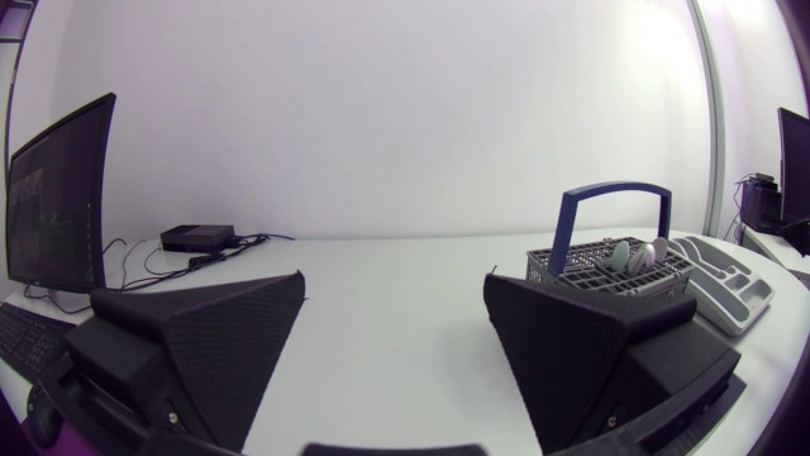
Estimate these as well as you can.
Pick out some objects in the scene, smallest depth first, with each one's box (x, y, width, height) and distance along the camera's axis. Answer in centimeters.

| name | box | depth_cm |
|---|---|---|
| spoon | [610, 241, 20, 31] | 26.3 |
| black electronic box | [161, 225, 73, 28] | 67.4 |

